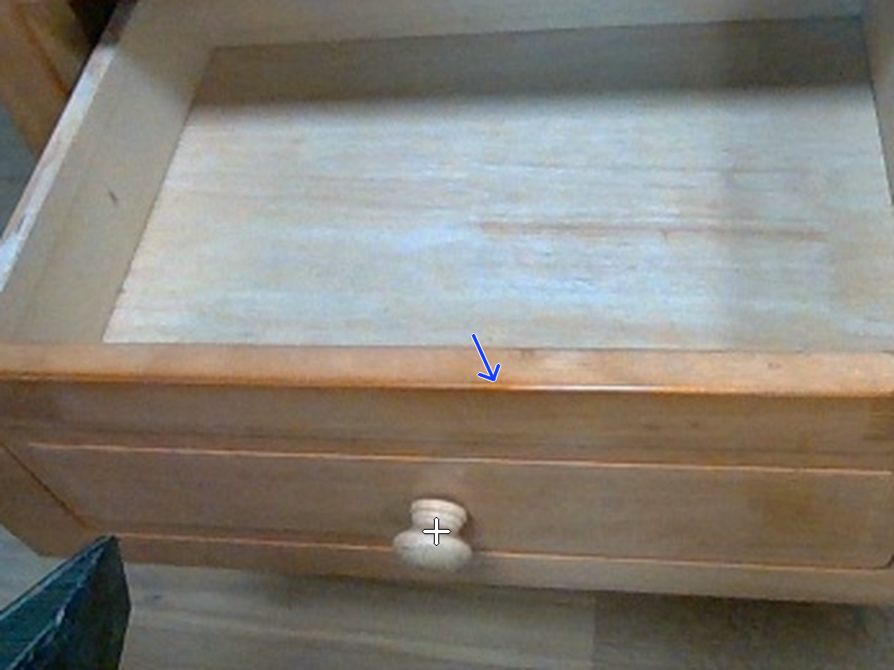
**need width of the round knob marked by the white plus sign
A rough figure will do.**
approx. 21 millimeters

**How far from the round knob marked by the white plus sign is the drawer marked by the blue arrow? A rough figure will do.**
approx. 76 millimeters

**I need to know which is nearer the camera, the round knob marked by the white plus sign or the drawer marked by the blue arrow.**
the drawer

